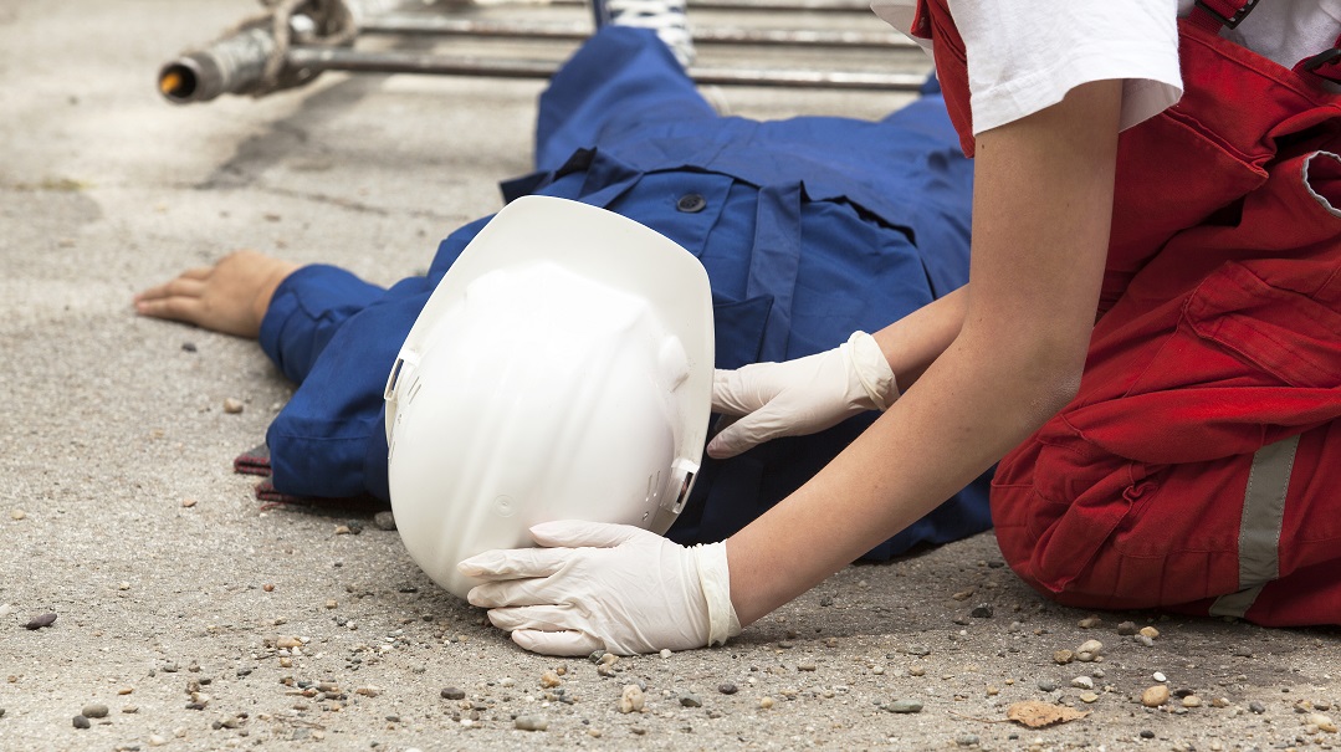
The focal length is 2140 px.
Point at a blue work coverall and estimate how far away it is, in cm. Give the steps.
Location: (711, 199)
Edges: (276, 359), (968, 199)
Span in the image = sqrt((968 - 276)^2 + (359 - 199)^2) = 710 px
Real span: about 55.3 cm
Depth = focal length * real span / span in the image = 2140 * 55.3 / 710 = 166.7 cm
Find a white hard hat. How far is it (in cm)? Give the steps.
Location: (547, 385)
Edges: (419, 562), (660, 236)
Span in the image = sqrt((660 - 419)^2 + (562 - 236)^2) = 405 px
Real span: about 26.0 cm
Depth = focal length * real span / span in the image = 2140 * 26.0 / 405 = 137.4 cm
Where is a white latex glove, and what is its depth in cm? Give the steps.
Location: (605, 591)
Edges: (457, 566), (728, 598)
Span in the image = sqrt((728 - 457)^2 + (598 - 566)^2) = 273 px
Real span: about 17.3 cm
Depth = focal length * real span / span in the image = 2140 * 17.3 / 273 = 135.6 cm
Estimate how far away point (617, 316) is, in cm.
138.0
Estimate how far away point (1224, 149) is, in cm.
130.0
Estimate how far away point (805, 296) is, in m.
1.599
